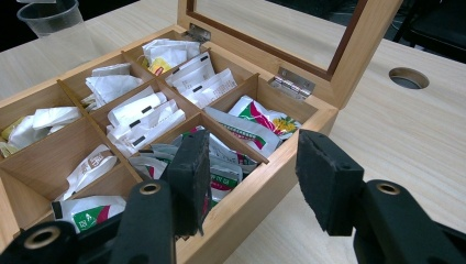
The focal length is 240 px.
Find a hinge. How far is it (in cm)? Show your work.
Position in the image: (288, 81)
Opposite edges: (276, 76), (310, 93)
Span in the image = sqrt((310 - 276)**2 + (93 - 76)**2) = 38 px
True span ~ 3.6 cm
Distance = focal length * true span / span in the image = 240 * 3.6 / 38 = 22.7 cm
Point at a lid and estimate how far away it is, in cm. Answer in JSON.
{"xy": [332, 51], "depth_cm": 19.4}
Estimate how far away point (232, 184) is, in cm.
16.3
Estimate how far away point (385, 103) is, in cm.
30.1
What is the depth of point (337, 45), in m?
0.188
